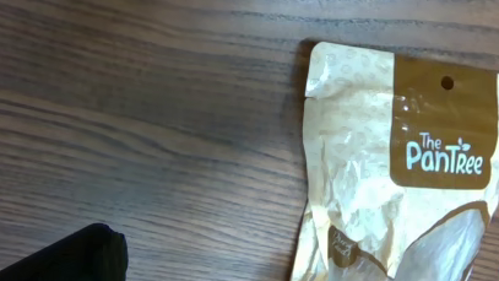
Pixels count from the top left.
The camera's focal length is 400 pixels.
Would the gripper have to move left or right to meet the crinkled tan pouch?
right
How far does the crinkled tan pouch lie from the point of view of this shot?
20.1 centimeters
